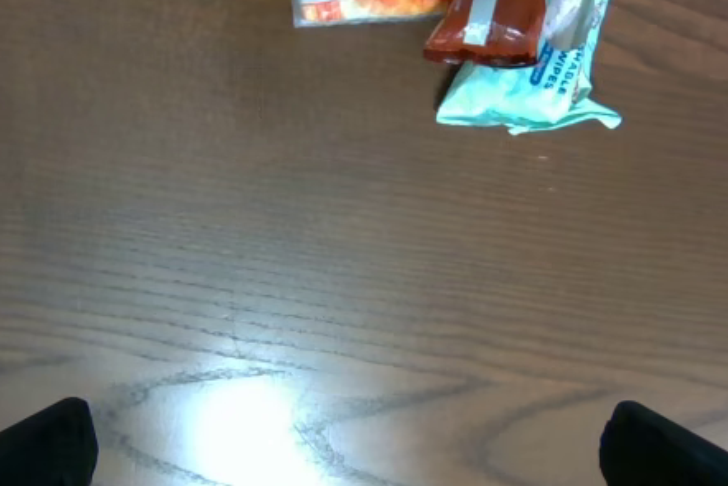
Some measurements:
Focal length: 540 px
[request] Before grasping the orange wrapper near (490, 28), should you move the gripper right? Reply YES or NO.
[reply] YES
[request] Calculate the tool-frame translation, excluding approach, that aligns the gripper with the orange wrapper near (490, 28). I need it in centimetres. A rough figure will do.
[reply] 6 centimetres right / 6 centimetres up
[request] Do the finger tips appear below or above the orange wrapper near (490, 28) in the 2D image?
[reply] below
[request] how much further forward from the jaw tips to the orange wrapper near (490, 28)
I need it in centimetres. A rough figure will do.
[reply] about 16 centimetres
